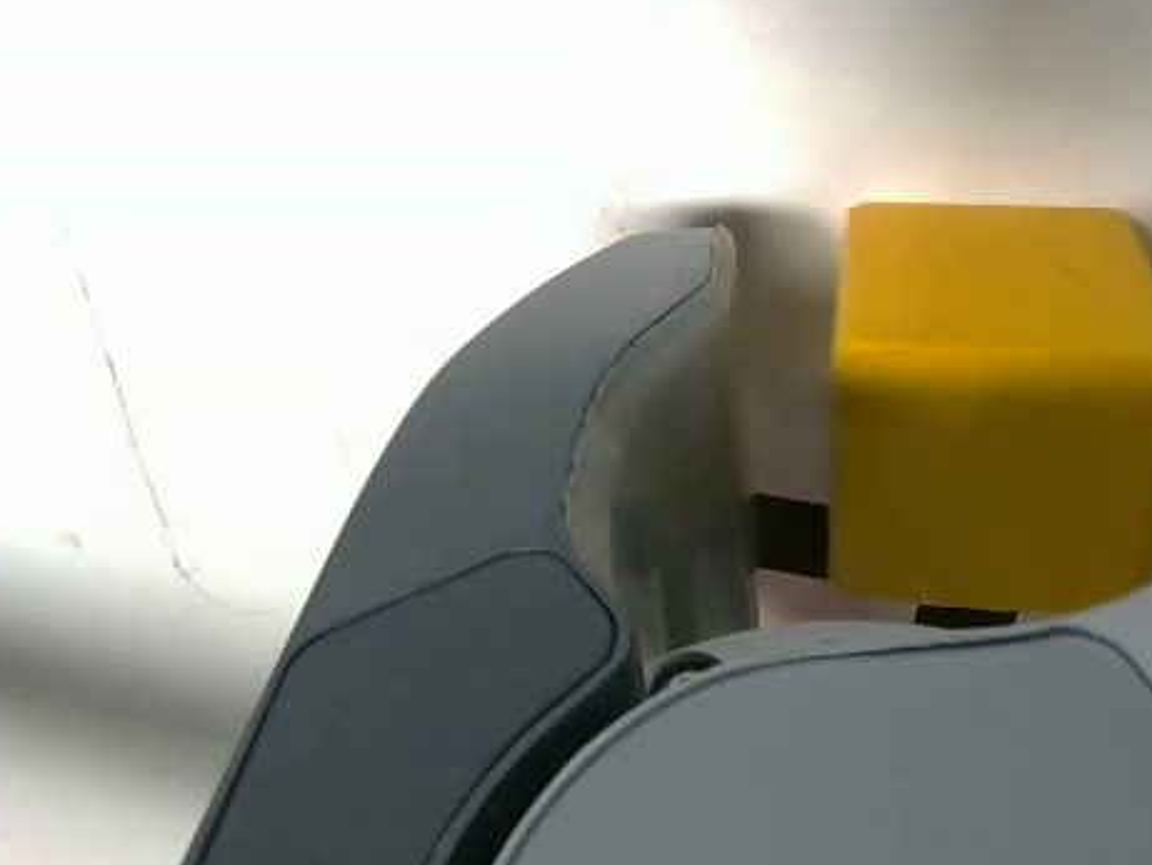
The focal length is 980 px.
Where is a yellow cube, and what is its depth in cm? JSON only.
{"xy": [1005, 391], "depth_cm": 10.4}
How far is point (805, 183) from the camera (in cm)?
14.4
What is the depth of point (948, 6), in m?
0.127
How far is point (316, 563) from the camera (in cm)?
20.5
